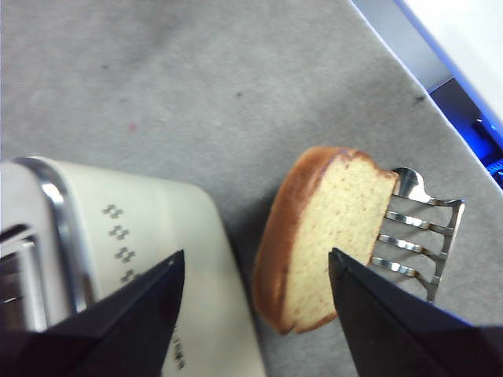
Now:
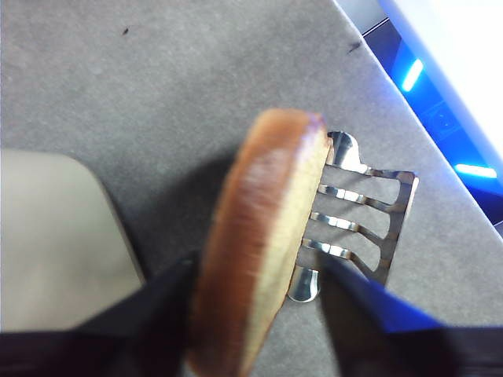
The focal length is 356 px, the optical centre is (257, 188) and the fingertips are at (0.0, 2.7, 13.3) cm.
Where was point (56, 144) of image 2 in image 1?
[183, 176]
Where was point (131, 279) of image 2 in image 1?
[234, 279]
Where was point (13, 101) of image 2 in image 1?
[157, 145]
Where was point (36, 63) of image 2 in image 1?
[175, 118]
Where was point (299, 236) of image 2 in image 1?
[359, 247]
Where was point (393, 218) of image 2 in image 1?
[446, 239]
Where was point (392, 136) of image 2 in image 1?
[453, 172]
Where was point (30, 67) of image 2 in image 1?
[170, 121]
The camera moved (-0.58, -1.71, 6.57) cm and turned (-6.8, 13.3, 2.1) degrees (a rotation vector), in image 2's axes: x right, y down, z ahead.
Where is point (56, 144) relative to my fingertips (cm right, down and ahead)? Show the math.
Same point in image 1: (183, 176)
Lens distortion: small
With the camera's turn undone = (183, 176) rotated by (6.8, -13.3, -2.1) degrees = (88, 135)
Parallax in x = 88 - 56 = 32 px
Pixels from centre = 88 - 257 = -169 px
Depth = (focal length * move right - pixels from centre * move ahead) / parallax = (356 * (-0.58) - (-169) * 6.57) / 32 = (-206.48 - (-1110.33)) / 32 = 903.85 / 32 = 28.2 cm
Right of the camera = (x - centre x) * depth / focal length = (56 - 257) * 28.2 / 356 = -15.9 cm
Down from the camera = (y - centre y) * depth / focal length = (144 - 188) * 28.2 / 356 = -3.5 cm
Offset = (right, down, depth) - fingertips = (-15.9, -3.5, 28.2) - (0.0, 2.7, 13.3) = (-15.9, -6.2, 14.9) cm
Between the fingers? no
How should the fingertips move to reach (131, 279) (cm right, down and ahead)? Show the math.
Same point in image 1: (234, 279)
Lens distortion: small
With the camera's turn undone = (234, 279) rotated by (6.8, -13.3, -2.1) degrees = (152, 240)
Parallax in y = 240 - 279 = -39 px
Pixels from centre = 240 - 188 = 52 px
Depth = (focal length * move down - pixels from centre * move ahead) / parallax = (356 * (-1.71) - 52 * 6.57) / (-39) = (-608.76 - 341.64) / (-39) = -950.4 / (-39) = 24.4 cm
Right of the camera = (x - centre x) * depth / focal length = (131 - 257) * 24.4 / 356 = -8.6 cm
Down from the camera = (y - centre y) * depth / focal length = (279 - 188) * 24.4 / 356 = 6.2 cm
Offset = (right, down, depth) - fingertips = (-8.6, 6.2, 24.4) - (0.0, 2.7, 13.3) = (-8.6, 3.5, 11.1) cm
Between the fingers? no
